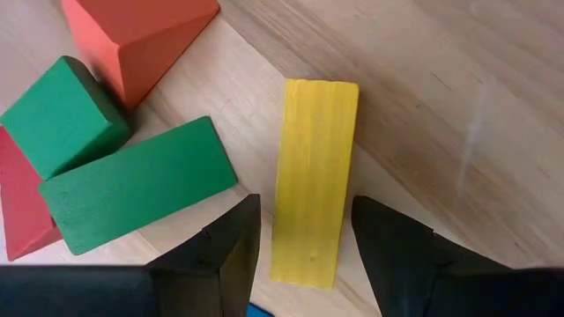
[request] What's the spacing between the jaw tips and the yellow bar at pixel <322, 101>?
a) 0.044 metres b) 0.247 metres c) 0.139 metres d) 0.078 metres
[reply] a)
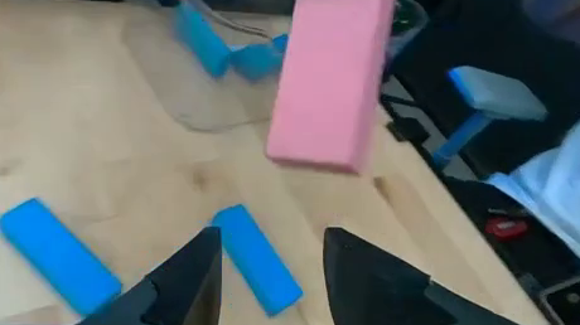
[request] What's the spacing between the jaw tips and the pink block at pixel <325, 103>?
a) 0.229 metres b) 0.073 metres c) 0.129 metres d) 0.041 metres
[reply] d)
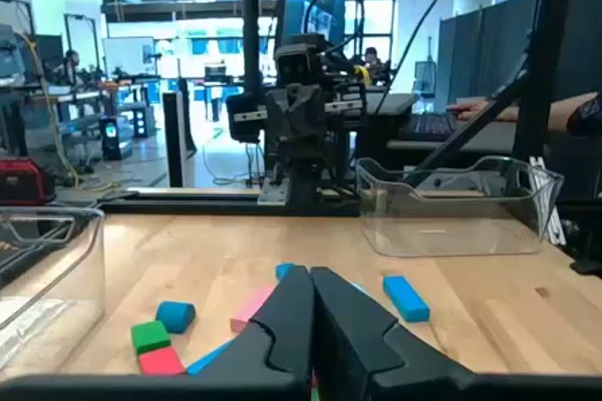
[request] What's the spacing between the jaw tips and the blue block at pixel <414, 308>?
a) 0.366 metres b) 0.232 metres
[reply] a)
